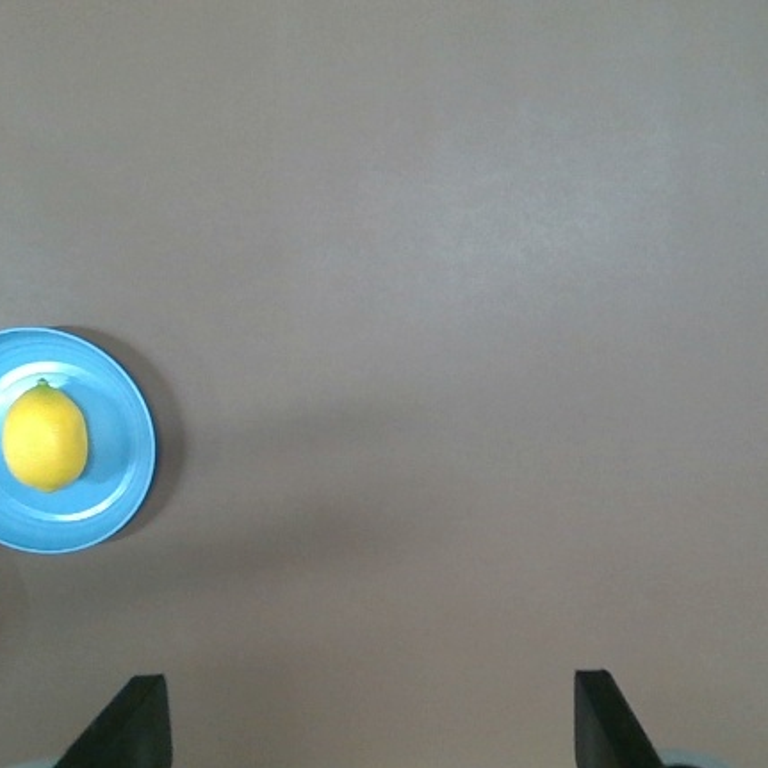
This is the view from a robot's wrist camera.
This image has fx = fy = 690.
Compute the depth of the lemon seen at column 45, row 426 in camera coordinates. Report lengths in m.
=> About 0.557 m from the camera.
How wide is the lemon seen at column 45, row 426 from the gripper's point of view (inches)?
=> My estimate is 2.9 in.
